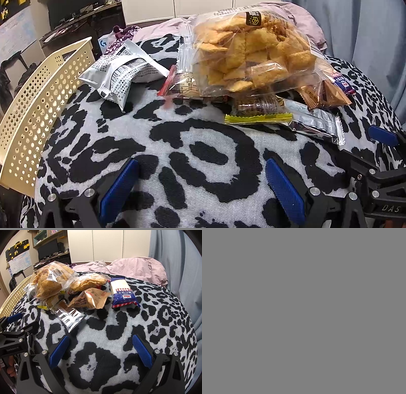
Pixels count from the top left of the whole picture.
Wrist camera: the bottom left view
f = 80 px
Measured in 3D, the distance from the tan triangular pouch at pixel (90, 299) to the silver foil packet at pixel (69, 317) is 4.8 centimetres.
Of the pair the blue-and-white biscuit pack at pixel (123, 293) and the tan triangular pouch at pixel (90, 299), the one farther out is the blue-and-white biscuit pack.
From the lens, the silver foil packet at pixel (69, 317) is about 12.7 centimetres away.
In this image, the depth of point (147, 292) is roughly 19.7 centimetres.
